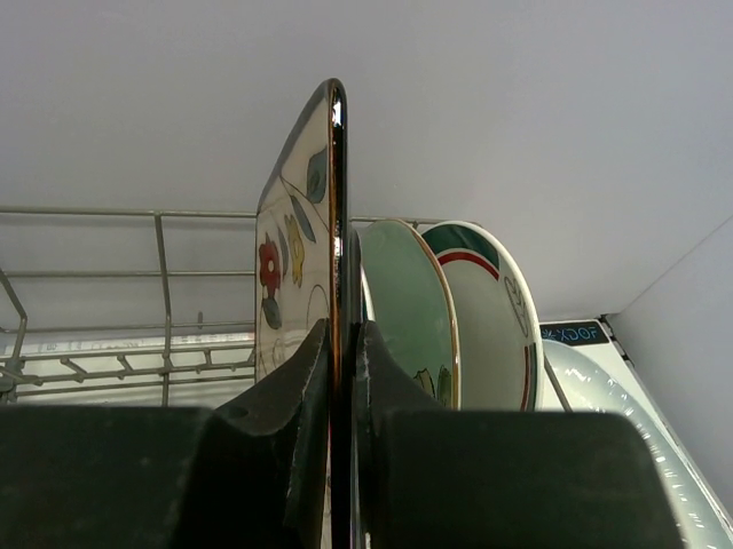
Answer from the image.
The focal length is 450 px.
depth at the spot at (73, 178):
276 mm
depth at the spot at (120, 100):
246 mm
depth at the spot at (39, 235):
302 mm
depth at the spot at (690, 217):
472 mm
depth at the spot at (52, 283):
338 mm
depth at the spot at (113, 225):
311 mm
